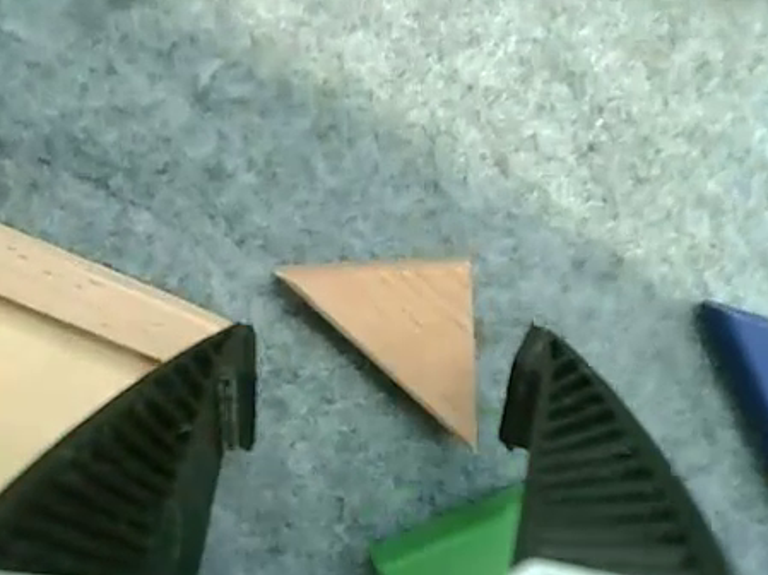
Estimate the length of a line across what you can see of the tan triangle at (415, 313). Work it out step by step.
Physical size ≈ 2.4 cm
Edge pixels: (373, 361), (465, 260)
Apparent size = sqrt((465 - 373)^2 + (361 - 260)^2) = 137 px
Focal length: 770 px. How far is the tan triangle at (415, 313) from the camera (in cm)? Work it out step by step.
Distance = focal length * physical size / apparent size = 770 * 2.4 / 137 = 13.5 cm
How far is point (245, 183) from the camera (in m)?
0.14
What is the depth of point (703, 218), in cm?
14.9
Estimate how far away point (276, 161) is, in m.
0.14
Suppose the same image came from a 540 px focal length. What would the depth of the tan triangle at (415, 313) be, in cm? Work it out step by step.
Distance = focal length * physical size / apparent size = 540 * 2.4 / 137 = 9.5 cm
